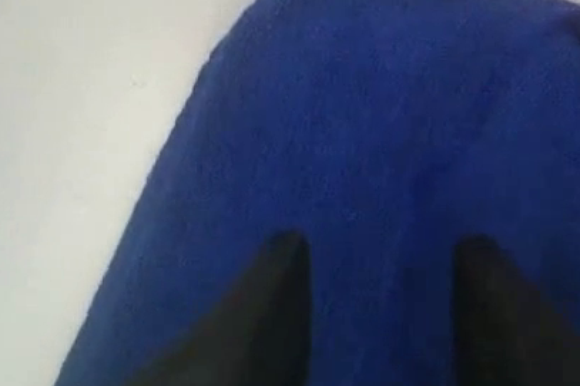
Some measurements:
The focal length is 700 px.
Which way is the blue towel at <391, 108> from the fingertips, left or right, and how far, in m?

right by 0.004 m

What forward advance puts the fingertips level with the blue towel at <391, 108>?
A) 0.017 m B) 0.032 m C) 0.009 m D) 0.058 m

D

